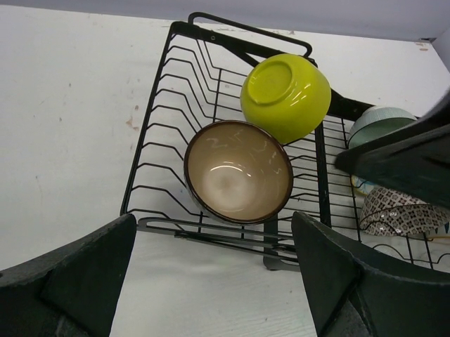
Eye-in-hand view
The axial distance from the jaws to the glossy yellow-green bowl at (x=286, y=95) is 16.8cm.
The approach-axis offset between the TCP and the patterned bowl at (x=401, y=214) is 12.8cm.
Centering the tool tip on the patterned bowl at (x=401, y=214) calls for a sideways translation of 25.3cm right.
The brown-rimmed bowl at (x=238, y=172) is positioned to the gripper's right.
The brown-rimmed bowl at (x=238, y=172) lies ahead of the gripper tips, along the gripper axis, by 11.7cm.
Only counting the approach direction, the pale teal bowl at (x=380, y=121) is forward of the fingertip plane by 25.0cm.
